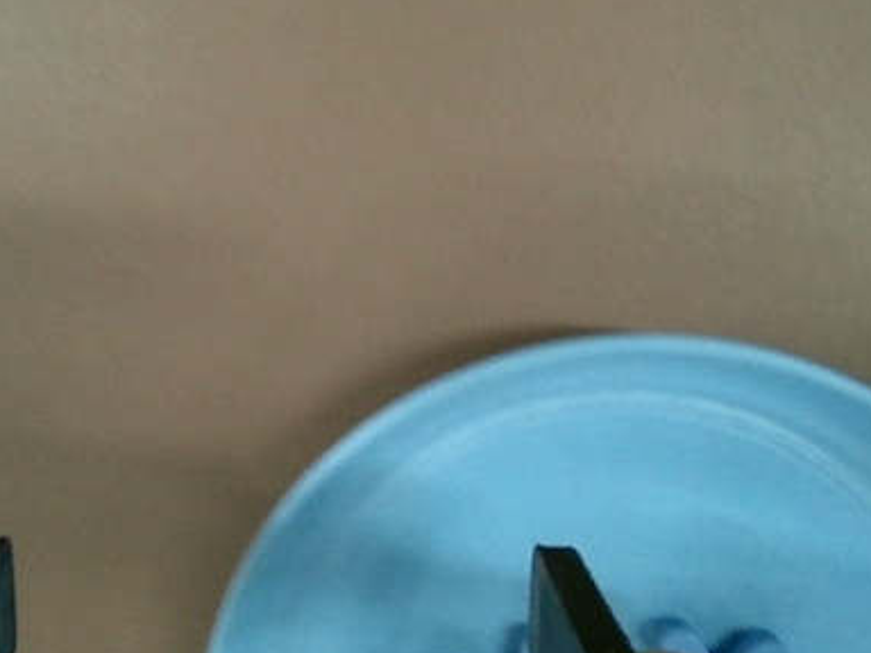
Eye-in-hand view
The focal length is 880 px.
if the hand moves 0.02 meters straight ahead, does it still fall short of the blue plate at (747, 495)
Yes.
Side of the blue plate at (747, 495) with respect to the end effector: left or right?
The blue plate at (747, 495) lies to the gripper's right.
